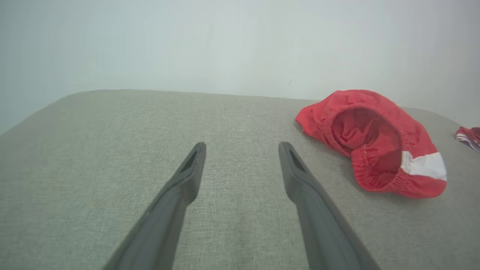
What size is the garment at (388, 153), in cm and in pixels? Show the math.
Real size ≈ 17.9 cm
Edge pixels: (329, 96), (434, 197)
Size in the image = √((434 - 329)² + (197 - 96)²) = 146 px
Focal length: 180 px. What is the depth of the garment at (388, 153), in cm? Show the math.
Depth = focal length · real size / size in the image = 180 · 17.9 / 146 = 22.1 cm
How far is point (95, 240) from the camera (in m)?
0.15
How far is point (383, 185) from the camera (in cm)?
20.9
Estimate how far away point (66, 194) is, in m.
0.18
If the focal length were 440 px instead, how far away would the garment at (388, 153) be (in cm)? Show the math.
Depth = focal length · real size / size in the image = 440 · 17.9 / 146 = 53.9 cm
